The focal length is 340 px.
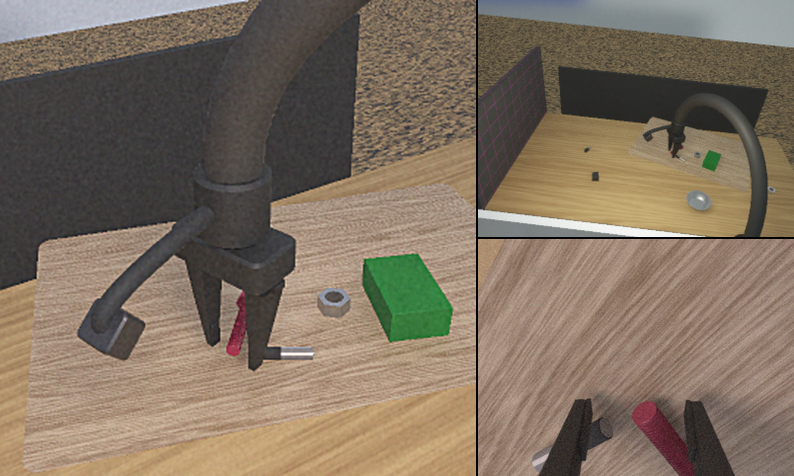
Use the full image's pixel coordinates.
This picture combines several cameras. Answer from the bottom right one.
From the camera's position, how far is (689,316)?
0.122 metres

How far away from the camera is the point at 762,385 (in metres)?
0.145

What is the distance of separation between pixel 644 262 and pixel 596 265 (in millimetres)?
15

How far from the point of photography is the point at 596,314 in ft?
0.395

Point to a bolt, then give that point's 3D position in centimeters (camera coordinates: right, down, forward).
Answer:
[667, 444], at (1.4, 3.8, 14.6)

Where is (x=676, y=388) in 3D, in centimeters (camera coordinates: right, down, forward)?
(1.8, 1.3, 14.5)

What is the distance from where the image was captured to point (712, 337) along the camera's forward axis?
128 mm

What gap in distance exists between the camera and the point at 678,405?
15.2 centimetres

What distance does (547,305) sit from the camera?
0.118 metres

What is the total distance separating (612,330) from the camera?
12.5 cm

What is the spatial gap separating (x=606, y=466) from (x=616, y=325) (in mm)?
92

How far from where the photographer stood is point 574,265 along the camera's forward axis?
0.109 metres

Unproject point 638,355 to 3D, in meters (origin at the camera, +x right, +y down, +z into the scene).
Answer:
(0.001, -0.001, 0.133)
